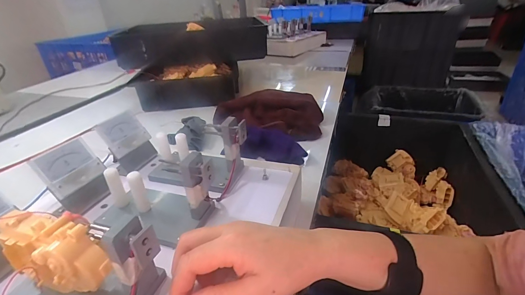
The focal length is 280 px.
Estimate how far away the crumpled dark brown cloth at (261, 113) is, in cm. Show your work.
Edge pixels: (216, 106), (323, 119)
Actual size ≈ 27.2 cm
Apparent size = sqrt((323 - 216)^2 + (119 - 106)^2) = 108 px
Distance from the camera = focal length * actual size / apparent size = 280 * 27.2 / 108 = 70.5 cm
